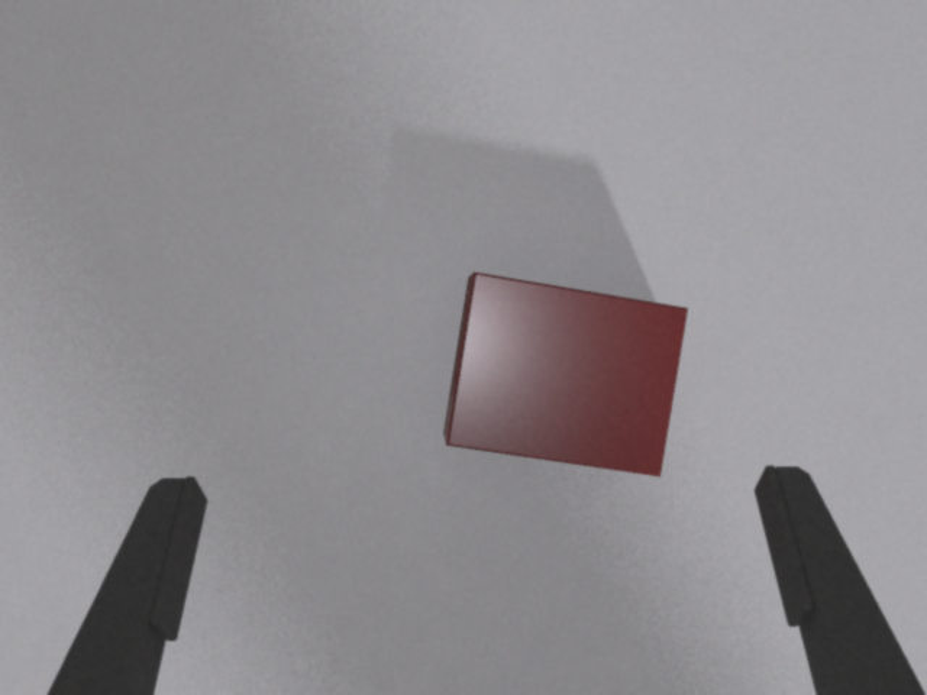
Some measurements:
Operator: Compute the lateral displacement of the surface at 35,148 from the center of the fingertips. Round it. Write numbers in words.
Robot: left ten centimetres
Operator: Looking at the image, how far left or right of the fingertips is the surface at 816,106? Round it. Write numbers in words.
Robot: right nine centimetres
Operator: How far do the fingertips need to slide left or right to match up with the block? Round it. Write numbers in words.
Robot: right two centimetres
Operator: The block: still ahead of the fingertips after they advance 3 centimetres in the direction they face? Yes or no?
Robot: yes
